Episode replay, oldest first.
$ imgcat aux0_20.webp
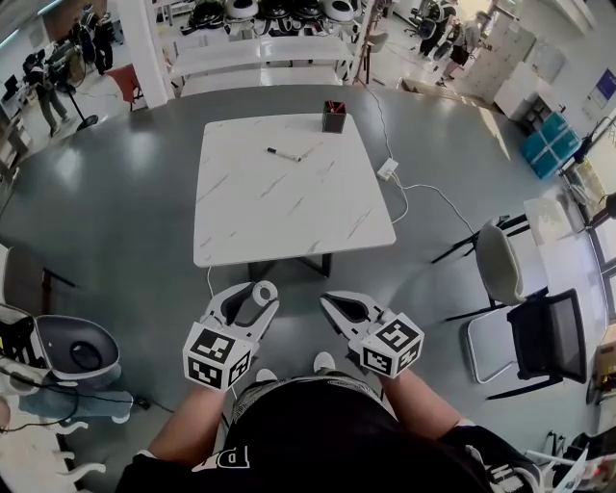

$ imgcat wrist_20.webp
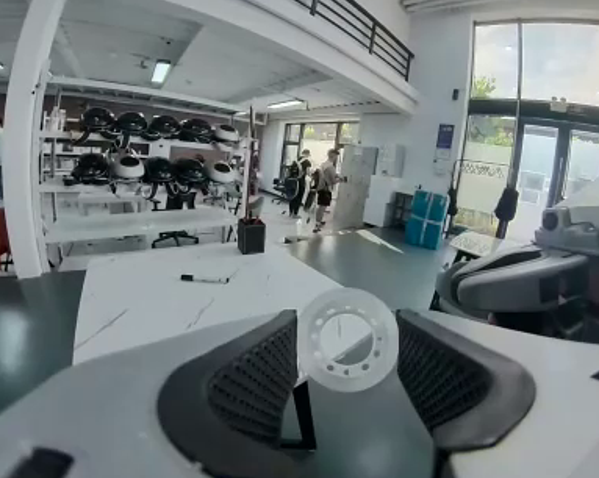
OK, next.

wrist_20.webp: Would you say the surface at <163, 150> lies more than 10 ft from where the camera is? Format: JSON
{"answer": true}

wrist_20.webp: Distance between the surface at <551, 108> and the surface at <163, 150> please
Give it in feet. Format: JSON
{"answer_ft": 28.9}

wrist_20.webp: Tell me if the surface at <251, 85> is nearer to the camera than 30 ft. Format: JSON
{"answer": true}

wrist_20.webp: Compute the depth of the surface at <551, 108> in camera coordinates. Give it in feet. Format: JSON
{"answer_ft": 7.0}

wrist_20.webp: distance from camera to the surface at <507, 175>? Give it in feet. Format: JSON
{"answer_ft": 9.8}

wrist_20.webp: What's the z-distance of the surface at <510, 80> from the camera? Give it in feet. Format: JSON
{"answer_ft": 8.3}

